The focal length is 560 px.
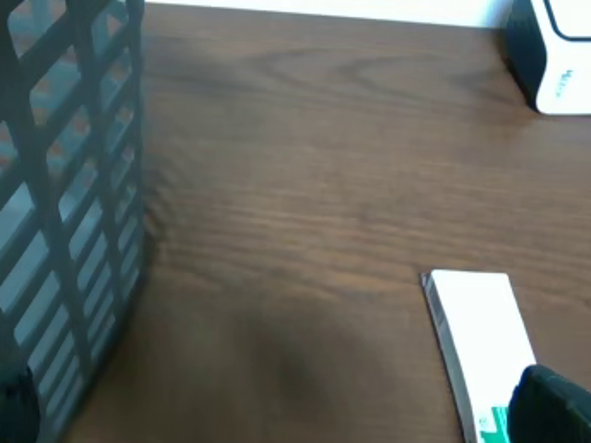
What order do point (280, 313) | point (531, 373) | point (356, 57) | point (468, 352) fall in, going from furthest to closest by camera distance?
point (356, 57) > point (280, 313) > point (468, 352) > point (531, 373)

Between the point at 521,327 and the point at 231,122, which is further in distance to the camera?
the point at 231,122

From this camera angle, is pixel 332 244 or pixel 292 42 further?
pixel 292 42

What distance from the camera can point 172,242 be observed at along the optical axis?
1.230ft

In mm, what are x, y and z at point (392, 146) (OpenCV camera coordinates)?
(79, -62, 460)

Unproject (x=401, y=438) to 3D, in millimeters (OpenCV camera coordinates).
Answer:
(57, 118, 310)

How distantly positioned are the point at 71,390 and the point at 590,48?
46.1cm

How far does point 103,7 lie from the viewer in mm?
168

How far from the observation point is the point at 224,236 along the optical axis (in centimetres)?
38.4

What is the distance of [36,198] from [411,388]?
0.796 feet

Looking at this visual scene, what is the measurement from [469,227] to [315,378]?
0.550 ft

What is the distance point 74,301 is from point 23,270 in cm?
5.2

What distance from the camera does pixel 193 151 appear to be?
0.433m

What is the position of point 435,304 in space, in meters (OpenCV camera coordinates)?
(0.086, 0.051, 0.351)

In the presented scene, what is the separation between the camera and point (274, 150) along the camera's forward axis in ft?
1.454

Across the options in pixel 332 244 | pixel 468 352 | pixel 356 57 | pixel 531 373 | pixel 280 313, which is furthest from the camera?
pixel 356 57

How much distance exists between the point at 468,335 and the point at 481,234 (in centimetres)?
10.5

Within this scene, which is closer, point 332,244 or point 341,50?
point 332,244

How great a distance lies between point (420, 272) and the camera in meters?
0.383

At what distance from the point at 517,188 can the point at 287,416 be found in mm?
259

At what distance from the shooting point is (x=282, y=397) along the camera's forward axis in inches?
12.48

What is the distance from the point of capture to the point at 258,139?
1.472ft

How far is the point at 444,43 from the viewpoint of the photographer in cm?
56.4
